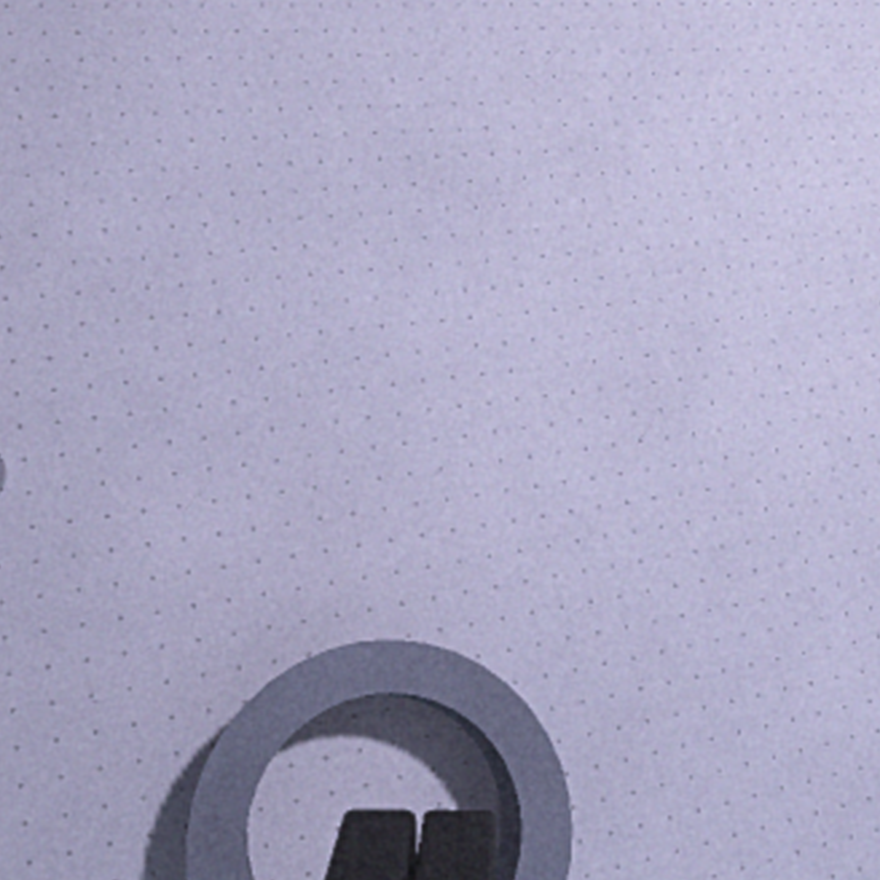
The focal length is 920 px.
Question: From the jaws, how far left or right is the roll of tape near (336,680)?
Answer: 0.034 meters left

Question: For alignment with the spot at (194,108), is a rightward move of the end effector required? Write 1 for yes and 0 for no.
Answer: 0

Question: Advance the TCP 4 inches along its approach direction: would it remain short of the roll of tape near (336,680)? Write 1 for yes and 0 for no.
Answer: 1

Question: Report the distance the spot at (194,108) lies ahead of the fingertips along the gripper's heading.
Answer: 0.216 meters

